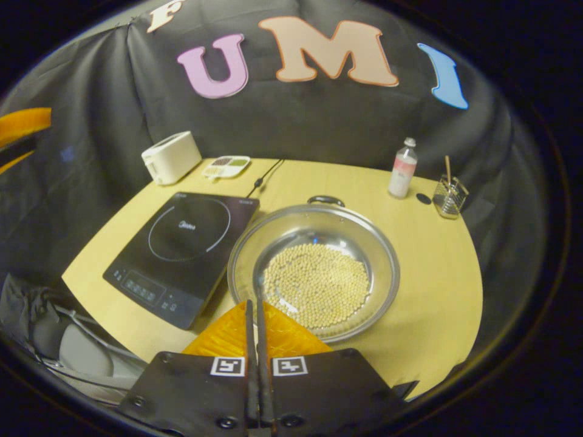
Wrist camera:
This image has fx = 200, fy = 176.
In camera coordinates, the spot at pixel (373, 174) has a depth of 63.4cm.
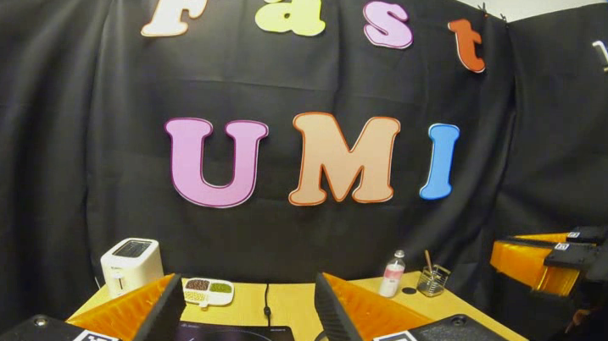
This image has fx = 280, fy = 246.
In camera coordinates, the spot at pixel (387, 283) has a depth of 74.3cm.
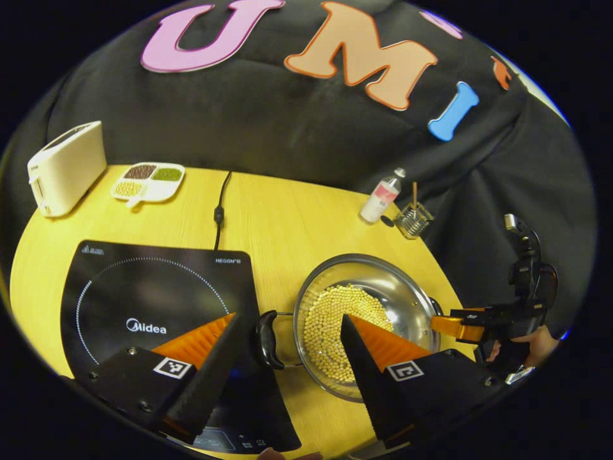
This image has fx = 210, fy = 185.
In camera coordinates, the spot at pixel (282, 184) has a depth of 52.7cm.
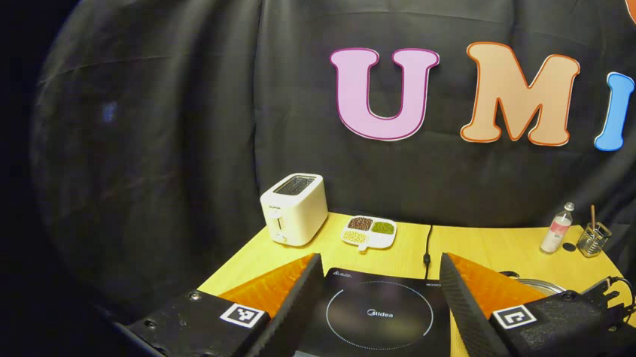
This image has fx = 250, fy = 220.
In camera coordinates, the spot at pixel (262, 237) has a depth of 67.5cm.
